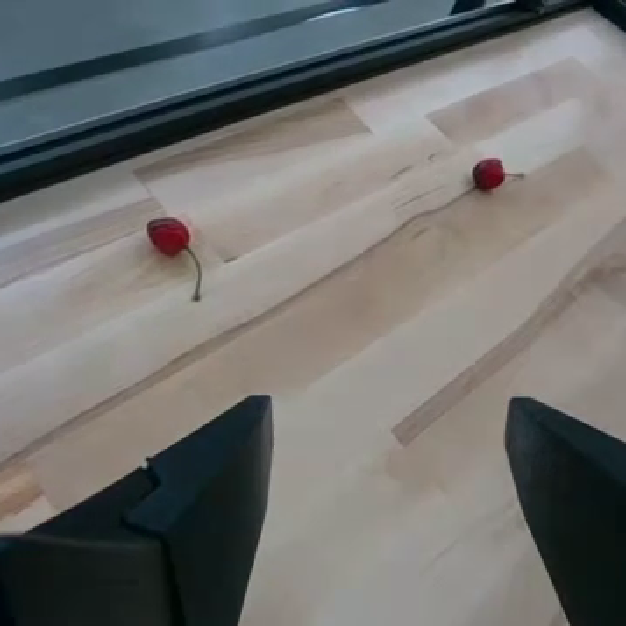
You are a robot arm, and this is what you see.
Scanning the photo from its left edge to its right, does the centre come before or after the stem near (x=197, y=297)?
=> after
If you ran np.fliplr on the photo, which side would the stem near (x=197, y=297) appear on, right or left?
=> right
